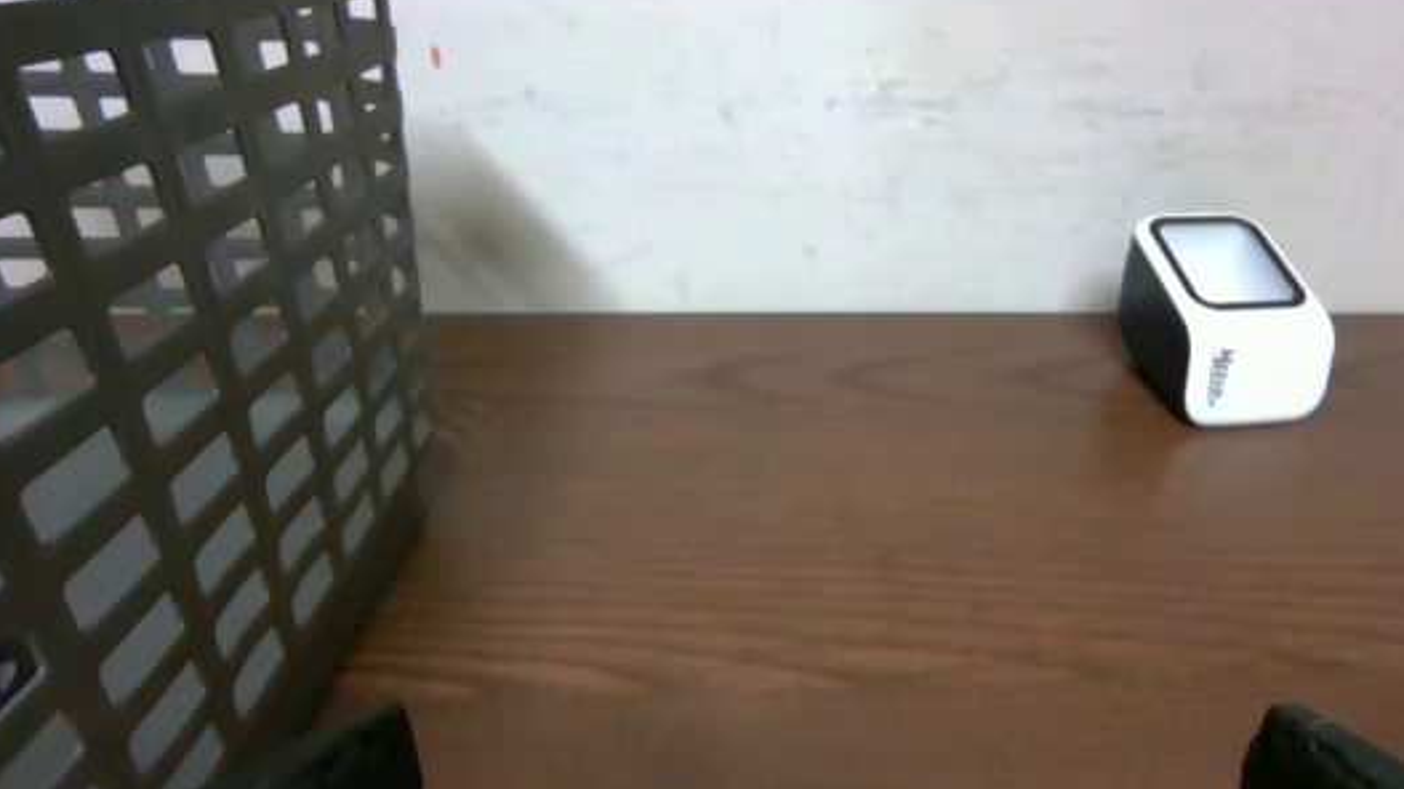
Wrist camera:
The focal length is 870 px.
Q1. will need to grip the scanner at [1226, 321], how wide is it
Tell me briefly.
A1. Looks like 4.7 in.

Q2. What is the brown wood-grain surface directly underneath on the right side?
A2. The white and black device.

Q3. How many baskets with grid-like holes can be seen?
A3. Just one.

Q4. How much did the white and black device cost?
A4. I can't tell its price from the photo.

